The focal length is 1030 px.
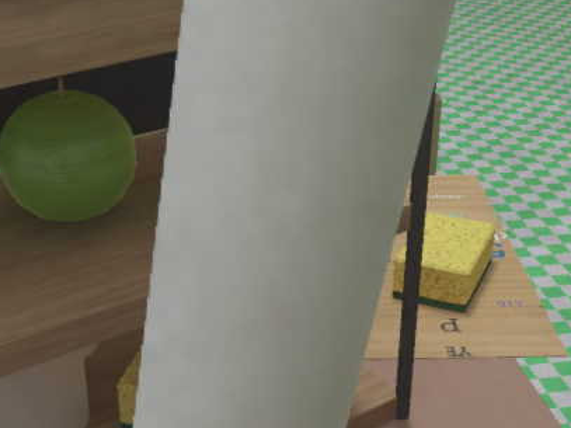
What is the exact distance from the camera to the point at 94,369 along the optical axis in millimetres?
681

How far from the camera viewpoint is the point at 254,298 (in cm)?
26.1

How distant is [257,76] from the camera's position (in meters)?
0.23

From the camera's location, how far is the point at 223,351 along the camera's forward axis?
269mm

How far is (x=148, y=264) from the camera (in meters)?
0.53

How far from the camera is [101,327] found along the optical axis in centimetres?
49.4

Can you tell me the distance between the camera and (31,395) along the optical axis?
58.1 centimetres

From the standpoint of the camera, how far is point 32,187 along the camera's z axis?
53.9 cm

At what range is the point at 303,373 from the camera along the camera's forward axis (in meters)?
0.28
